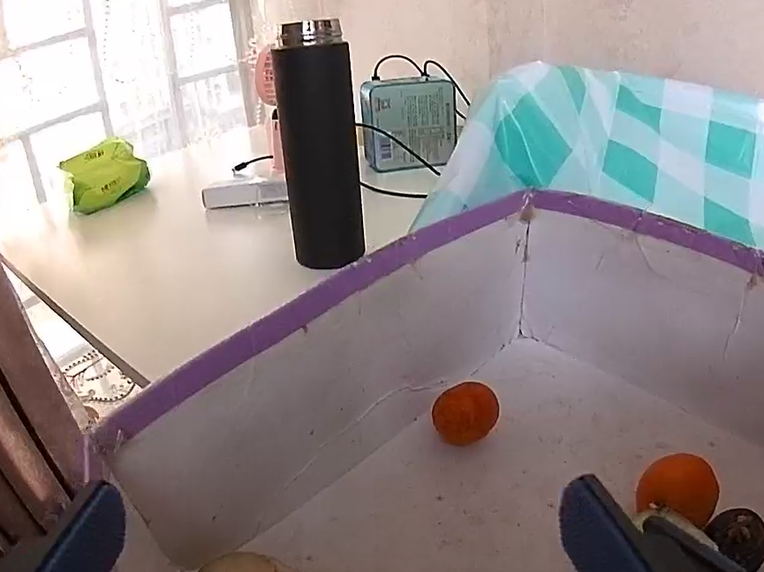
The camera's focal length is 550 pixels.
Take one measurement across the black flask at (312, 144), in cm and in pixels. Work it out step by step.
Actual size: about 6.2 cm
Edges: (283, 148), (356, 140)
Size in pixels = sqrt((356 - 283)^2 + (148 - 140)^2) = 73 px
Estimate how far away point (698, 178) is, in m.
0.46
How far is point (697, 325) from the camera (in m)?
0.29
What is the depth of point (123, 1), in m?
0.91
